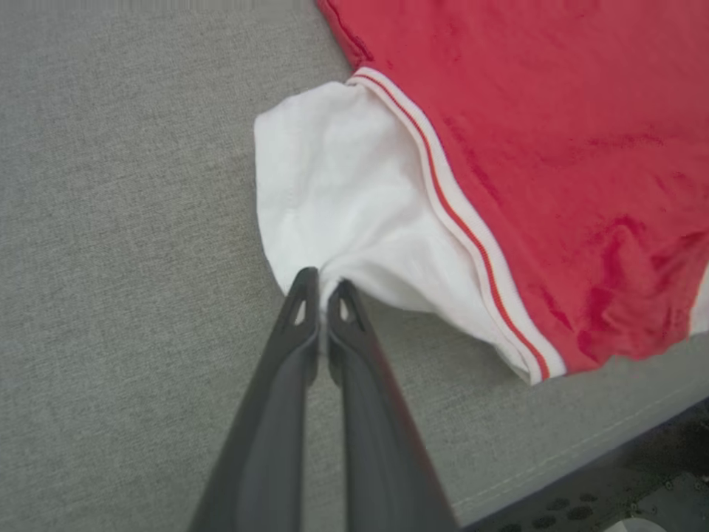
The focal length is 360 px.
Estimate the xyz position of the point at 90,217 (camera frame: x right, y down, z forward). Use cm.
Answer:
(-11.8, -2.2, 14.6)

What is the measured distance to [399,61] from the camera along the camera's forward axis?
0.621 ft

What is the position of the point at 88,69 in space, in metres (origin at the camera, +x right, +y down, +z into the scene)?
(-0.139, -0.103, 0.165)

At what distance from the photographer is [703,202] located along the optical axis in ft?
0.645

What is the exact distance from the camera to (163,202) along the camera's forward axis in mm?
153

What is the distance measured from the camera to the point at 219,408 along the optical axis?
141 millimetres

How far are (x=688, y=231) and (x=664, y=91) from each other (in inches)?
3.66

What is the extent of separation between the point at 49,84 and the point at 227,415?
188mm

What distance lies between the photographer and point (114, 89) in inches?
6.46

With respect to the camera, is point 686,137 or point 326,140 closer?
point 326,140

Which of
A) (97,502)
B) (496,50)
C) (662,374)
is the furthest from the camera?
(496,50)

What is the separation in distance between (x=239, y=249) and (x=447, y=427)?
0.386ft

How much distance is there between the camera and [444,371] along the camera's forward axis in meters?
0.163

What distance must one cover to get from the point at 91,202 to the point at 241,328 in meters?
0.091

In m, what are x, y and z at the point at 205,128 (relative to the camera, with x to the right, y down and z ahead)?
(-0.072, -0.068, 0.166)

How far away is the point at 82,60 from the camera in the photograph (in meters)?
0.167

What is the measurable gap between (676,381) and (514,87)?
0.163 meters

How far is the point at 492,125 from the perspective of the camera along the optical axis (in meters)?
0.185

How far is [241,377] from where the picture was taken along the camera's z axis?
0.475 feet

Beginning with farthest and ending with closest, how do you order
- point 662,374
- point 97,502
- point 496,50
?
point 496,50 > point 662,374 > point 97,502

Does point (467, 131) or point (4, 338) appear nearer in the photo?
point (4, 338)

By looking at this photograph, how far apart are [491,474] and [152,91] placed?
23.8 centimetres

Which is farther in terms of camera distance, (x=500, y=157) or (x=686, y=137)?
(x=686, y=137)
